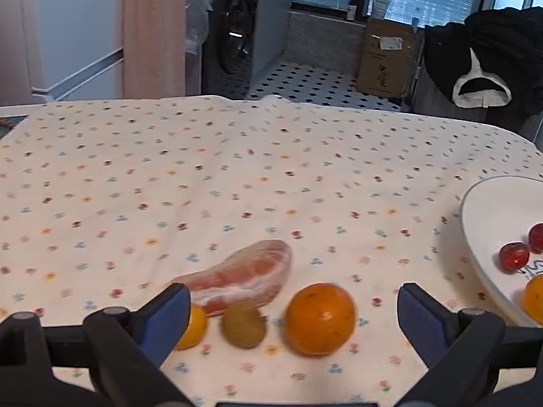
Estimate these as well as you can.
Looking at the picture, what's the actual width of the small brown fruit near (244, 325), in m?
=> 0.028 m
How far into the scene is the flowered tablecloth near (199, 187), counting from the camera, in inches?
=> 13.5 in
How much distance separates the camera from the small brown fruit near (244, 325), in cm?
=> 22.7 cm
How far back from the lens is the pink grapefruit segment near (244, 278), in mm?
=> 253 mm
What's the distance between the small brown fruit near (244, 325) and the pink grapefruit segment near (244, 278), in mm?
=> 35 mm
